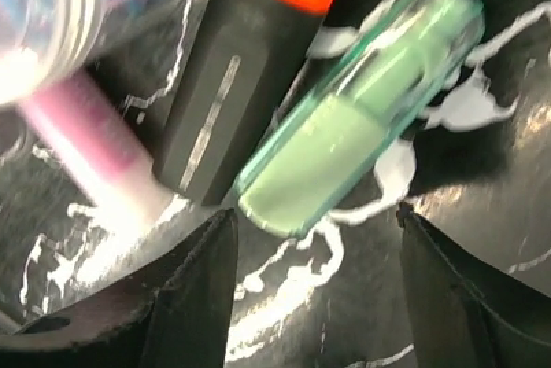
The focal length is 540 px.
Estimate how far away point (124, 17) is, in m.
0.12
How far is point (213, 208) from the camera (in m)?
0.18
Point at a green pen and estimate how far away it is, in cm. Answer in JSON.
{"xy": [333, 136], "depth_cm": 14.0}
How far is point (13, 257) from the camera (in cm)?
21.2
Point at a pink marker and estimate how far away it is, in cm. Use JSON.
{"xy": [71, 114], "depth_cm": 14.8}
